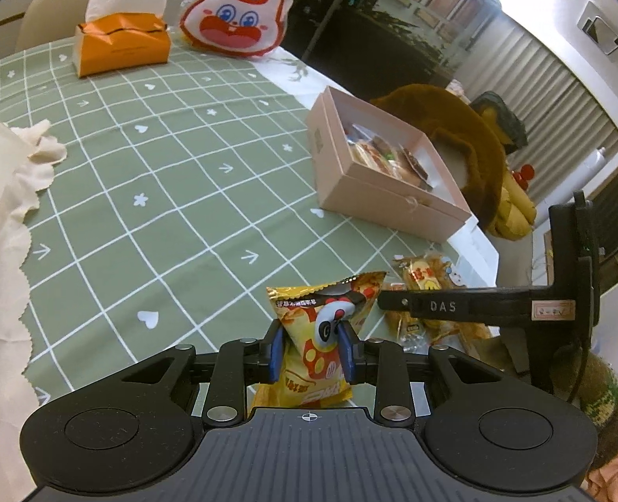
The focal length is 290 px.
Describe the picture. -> A black gripper reaches for a shiny yellow packet on a green checked cloth, with more packets and an open pink box nearby.
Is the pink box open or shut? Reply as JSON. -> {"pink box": "open"}
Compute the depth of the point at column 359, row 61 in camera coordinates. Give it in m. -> 1.897 meters
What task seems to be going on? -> Picking up snack packets
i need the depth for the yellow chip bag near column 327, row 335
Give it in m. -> 0.130 meters
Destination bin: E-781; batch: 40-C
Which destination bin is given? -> E-781
